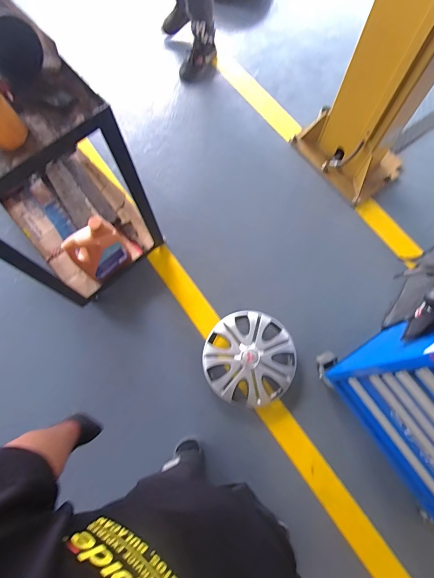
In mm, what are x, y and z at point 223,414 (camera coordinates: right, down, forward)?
(26, 511, 1409)

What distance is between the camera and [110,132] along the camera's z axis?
908mm

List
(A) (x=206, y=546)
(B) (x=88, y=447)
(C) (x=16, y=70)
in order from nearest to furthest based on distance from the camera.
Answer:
(A) (x=206, y=546)
(C) (x=16, y=70)
(B) (x=88, y=447)

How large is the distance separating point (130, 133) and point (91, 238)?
0.98 meters

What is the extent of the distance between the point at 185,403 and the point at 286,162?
1.26m

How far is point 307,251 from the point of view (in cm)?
174.4

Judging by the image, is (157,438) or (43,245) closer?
(157,438)

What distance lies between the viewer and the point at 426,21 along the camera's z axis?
1.07 m

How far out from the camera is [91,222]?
4.304 feet

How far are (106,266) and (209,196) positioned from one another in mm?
645

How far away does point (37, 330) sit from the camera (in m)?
1.70

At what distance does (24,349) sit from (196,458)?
3.227ft

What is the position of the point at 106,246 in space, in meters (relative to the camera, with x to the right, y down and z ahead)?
(-0.434, -0.167, 1.358)

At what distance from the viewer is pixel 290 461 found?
1404 millimetres

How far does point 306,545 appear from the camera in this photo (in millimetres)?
1375

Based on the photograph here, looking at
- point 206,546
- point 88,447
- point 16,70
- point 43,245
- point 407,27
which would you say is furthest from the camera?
point 43,245

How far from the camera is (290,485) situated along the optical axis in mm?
1400

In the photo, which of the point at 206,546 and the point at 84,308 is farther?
the point at 84,308

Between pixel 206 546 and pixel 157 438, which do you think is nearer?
pixel 206 546

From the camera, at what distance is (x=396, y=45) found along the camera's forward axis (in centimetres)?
130.2

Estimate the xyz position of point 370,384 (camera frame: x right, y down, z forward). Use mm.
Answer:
(457, 284, 1032)

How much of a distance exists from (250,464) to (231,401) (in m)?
0.26

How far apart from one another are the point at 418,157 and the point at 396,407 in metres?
1.48
